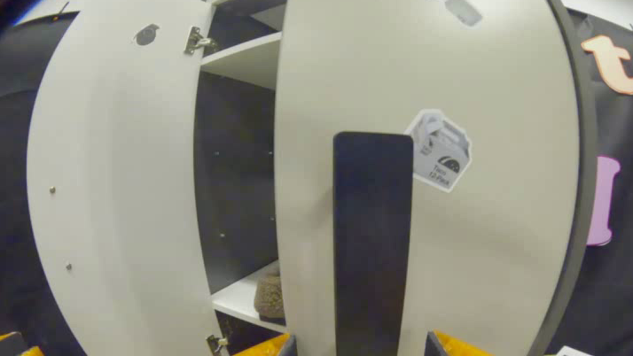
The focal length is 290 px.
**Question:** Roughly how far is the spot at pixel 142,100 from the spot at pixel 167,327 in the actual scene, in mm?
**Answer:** 360 mm

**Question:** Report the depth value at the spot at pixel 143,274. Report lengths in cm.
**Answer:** 30.9 cm

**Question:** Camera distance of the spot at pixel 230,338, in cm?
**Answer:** 42.8 cm

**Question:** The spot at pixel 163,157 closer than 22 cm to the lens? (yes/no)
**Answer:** no

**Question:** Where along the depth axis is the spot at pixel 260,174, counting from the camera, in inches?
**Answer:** 22.9 in

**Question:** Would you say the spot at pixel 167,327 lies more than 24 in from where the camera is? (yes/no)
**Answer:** no

